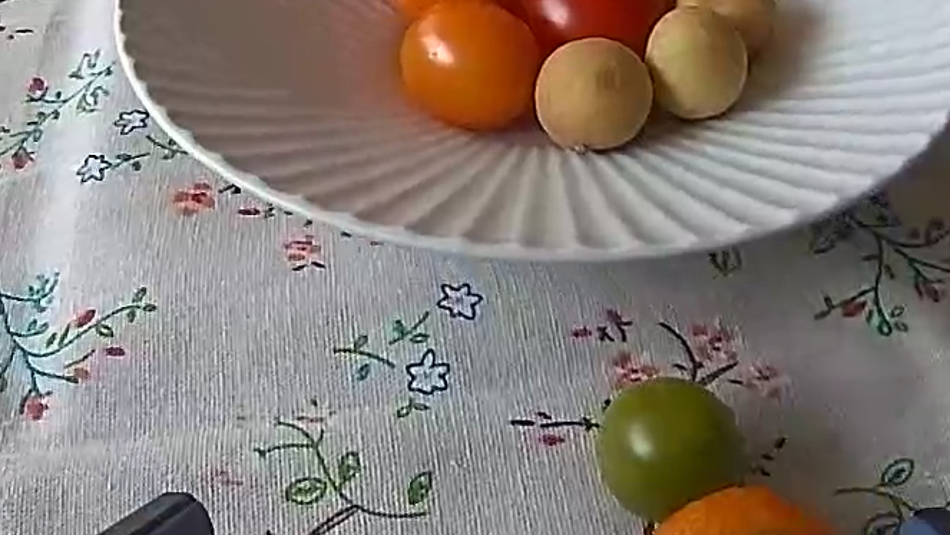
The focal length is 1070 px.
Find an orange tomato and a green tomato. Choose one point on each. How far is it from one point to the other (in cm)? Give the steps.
Orange tomato: pixel (472, 62), depth ≈ 20.7 cm
Green tomato: pixel (671, 445), depth ≈ 15.5 cm
Difference across the image ≈ 7.4 cm
Depth difference = 20.7 − 15.5 = 5.2 cm
Distance = √(difference across the image² + depth difference²) = √(7.4² + 5.2²) = 9.0 cm
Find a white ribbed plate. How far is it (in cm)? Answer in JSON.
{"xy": [257, 23], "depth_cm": 21.5}
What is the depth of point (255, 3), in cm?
22.0
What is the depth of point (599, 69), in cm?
19.9
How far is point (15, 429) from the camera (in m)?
0.170
